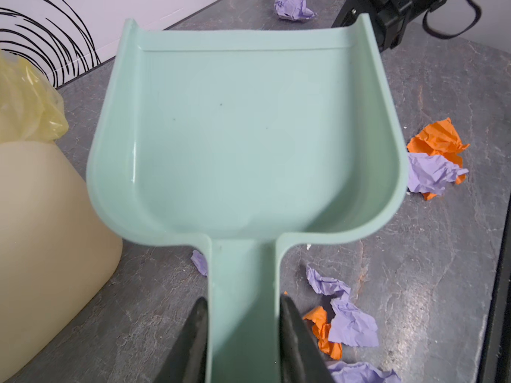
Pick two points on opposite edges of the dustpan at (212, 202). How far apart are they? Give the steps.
Physical size ≈ 12.2 cm
Edge pixels: (92, 205), (403, 198)
Size in the image = √((403 - 92)² + (205 - 198)²) = 311 px
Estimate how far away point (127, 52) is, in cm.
14.5
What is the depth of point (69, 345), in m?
0.253
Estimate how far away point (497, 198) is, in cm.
35.0
